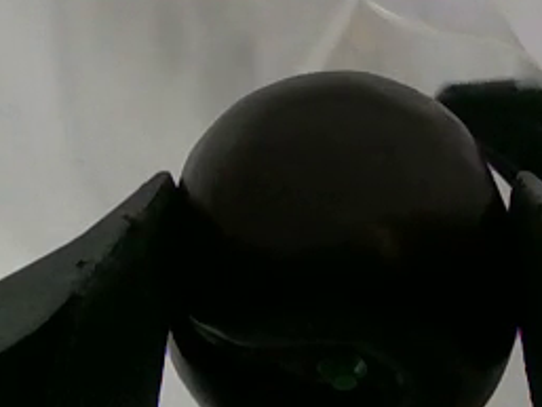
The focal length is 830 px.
depth at the surface at (20, 36) = 0.362 m
depth at the surface at (370, 167) = 0.124 m
depth at the dark round ball seen at (340, 308) = 0.120 m
depth at the surface at (372, 254) = 0.120 m
depth at the surface at (302, 222) = 0.122 m
depth at the surface at (102, 262) = 0.106 m
